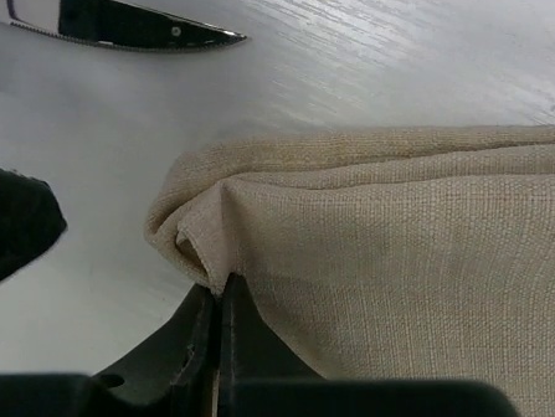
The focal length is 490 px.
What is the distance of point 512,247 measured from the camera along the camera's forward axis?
4.89 inches

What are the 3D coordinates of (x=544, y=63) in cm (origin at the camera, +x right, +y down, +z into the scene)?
(6.5, -3.5, 12.5)

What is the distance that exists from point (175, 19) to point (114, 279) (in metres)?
0.09

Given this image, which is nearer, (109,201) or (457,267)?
(457,267)

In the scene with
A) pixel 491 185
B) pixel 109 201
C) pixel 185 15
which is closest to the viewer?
pixel 491 185

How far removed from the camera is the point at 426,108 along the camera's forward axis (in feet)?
0.44

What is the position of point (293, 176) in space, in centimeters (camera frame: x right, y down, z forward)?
(0.4, -0.9, 13.9)

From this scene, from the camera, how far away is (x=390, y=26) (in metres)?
0.13

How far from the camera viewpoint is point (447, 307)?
0.14 metres

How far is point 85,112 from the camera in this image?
0.538 ft

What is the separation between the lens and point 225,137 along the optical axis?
15.2 cm

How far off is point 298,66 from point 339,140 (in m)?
0.02

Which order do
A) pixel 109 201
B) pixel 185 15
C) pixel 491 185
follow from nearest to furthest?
pixel 491 185, pixel 185 15, pixel 109 201

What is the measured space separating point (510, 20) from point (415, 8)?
23 millimetres

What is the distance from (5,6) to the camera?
0.530 ft

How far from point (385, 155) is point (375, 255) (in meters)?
0.03

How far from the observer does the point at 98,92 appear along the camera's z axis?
6.32 inches

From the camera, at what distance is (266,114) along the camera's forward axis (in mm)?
147

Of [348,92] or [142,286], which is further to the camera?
[142,286]

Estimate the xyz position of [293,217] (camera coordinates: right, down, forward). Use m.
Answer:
(0.004, 0.003, 0.134)

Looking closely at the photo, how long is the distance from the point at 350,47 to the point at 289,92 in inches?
0.81

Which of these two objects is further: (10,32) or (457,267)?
(10,32)

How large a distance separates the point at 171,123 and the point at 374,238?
0.240 ft
